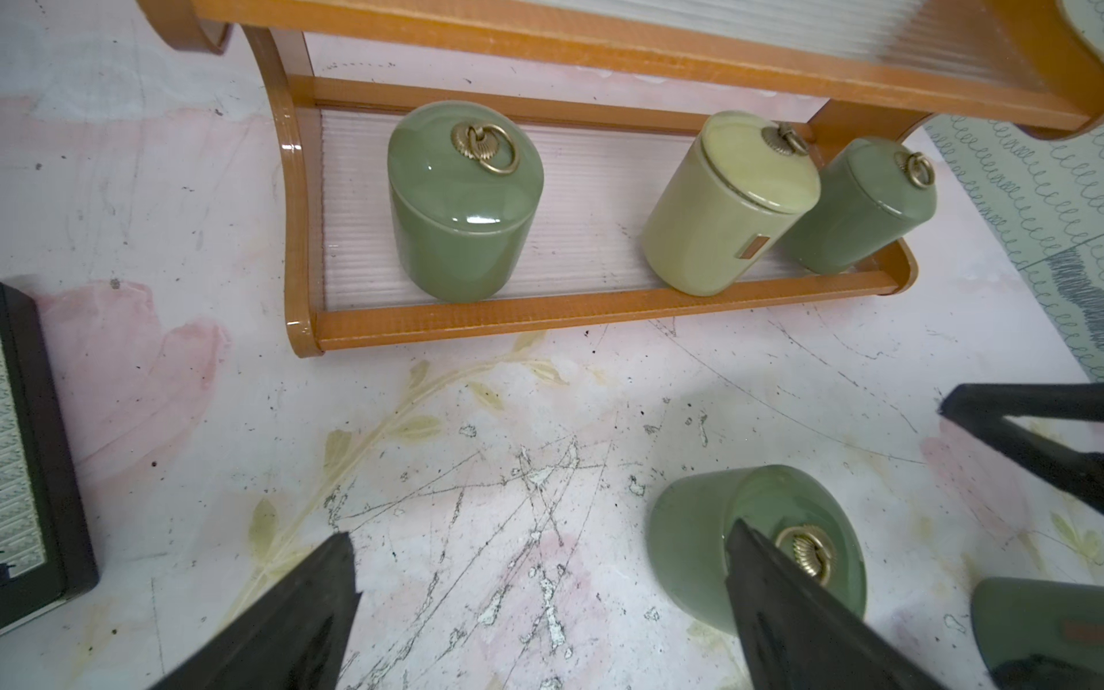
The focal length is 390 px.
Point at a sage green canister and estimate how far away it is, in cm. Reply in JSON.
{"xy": [466, 171], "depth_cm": 17.2}
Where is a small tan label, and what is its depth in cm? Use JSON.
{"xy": [761, 240], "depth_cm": 23.4}
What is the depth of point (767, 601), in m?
0.080
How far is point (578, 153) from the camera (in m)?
0.333
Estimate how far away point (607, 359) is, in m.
0.275
